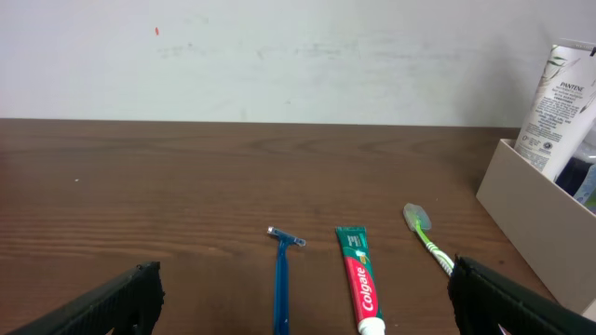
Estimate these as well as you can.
**Question:** How deep is the toothpaste tube at <350, 234> relative to the fingertips, in the gripper's pointing direction?
**Answer:** 203 mm

**Question:** how far ahead of the gripper tips is the blue razor along its axis
**Answer:** 199 mm

**Question:** which way to nudge the arm for the toothpaste tube at <350, 234>, left or right
**Answer:** right

**Question:** The white tube at <562, 115> within 180 mm of the fingers' ends? Write 1 for yes and 0 for no.
**Answer:** 0

